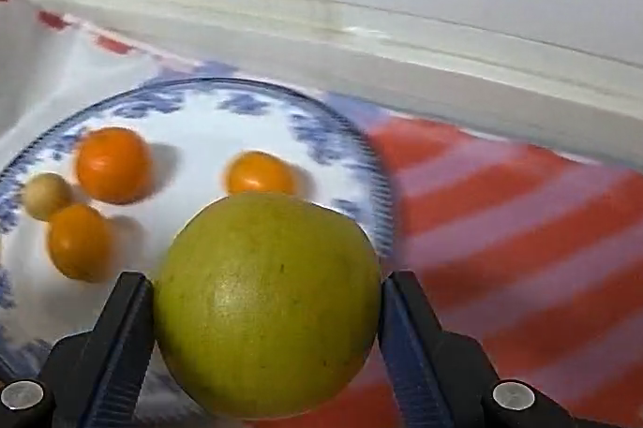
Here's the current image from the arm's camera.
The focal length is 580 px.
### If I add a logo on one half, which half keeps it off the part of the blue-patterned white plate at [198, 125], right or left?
right

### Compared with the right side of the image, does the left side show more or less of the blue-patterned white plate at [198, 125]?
more

